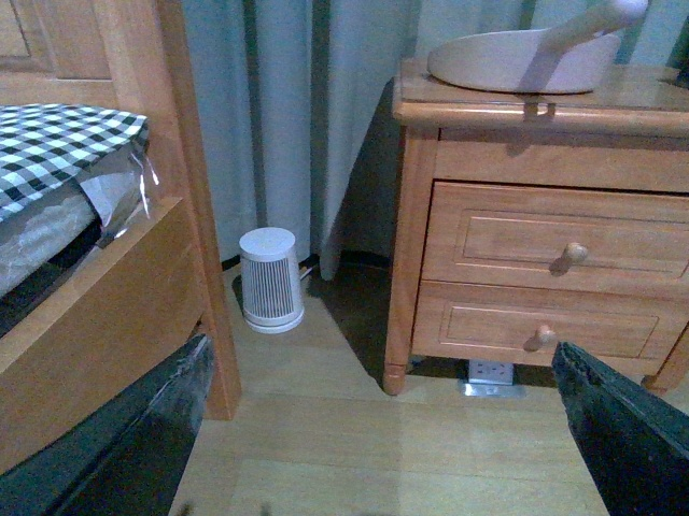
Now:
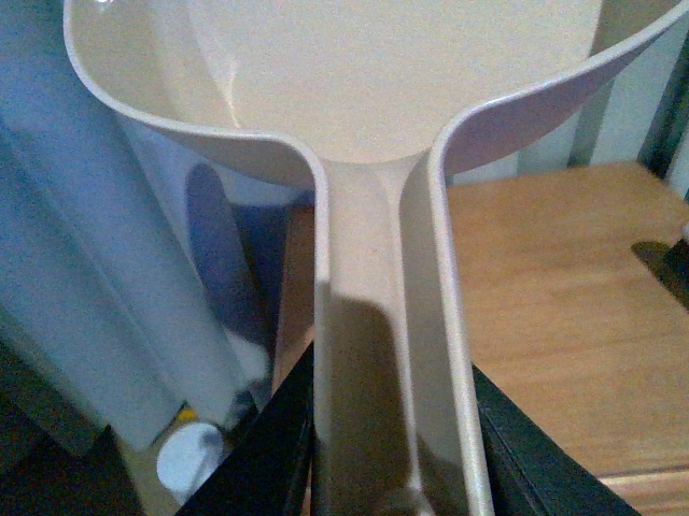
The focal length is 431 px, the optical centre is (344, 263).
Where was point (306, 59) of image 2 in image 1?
out of view
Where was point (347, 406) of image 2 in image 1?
moved
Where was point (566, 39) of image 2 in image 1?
out of view
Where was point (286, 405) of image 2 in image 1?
on the gripper
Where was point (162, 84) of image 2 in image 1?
out of view
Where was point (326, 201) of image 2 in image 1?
out of view
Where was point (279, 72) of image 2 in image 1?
out of view
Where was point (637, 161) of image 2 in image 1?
out of view
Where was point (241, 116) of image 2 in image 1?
out of view
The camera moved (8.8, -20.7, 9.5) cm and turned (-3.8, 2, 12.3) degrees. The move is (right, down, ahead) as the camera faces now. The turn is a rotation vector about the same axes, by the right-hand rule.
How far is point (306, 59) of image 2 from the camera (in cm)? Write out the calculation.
In image 1: out of view, so can't triangulate
Depth by eye ~ 19.1 cm
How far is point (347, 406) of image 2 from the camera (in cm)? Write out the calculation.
In image 1: it moved, so can't triangulate
Depth by eye ~ 8.0 cm
